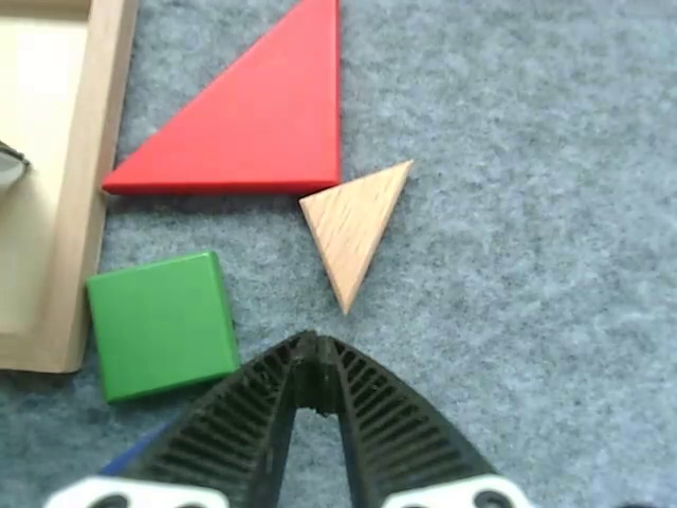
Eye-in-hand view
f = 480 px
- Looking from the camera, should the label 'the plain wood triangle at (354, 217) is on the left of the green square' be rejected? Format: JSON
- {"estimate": "yes"}
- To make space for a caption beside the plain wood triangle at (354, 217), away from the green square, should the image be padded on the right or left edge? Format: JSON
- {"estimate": "right"}
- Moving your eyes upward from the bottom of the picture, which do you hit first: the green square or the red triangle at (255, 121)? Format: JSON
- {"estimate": "the green square"}
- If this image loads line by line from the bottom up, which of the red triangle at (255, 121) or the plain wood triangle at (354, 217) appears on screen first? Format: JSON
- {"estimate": "the plain wood triangle"}
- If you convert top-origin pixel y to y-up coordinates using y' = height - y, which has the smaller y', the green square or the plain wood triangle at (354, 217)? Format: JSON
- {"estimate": "the green square"}
